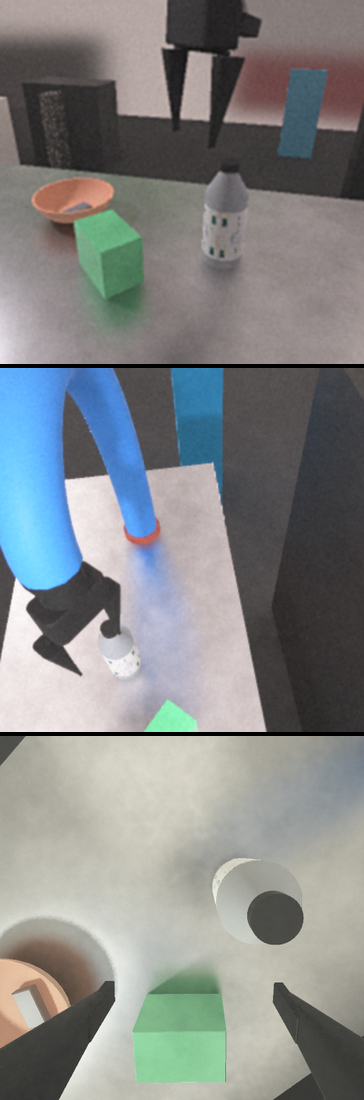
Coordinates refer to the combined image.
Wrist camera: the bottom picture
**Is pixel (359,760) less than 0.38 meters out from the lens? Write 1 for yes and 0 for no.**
1

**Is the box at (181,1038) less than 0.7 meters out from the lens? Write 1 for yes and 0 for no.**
1

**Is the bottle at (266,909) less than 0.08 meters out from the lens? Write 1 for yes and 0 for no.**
0

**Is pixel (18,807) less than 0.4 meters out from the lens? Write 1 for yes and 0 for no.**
1

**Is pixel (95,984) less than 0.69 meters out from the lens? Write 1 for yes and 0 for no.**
1

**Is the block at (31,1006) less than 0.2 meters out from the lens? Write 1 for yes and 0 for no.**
0

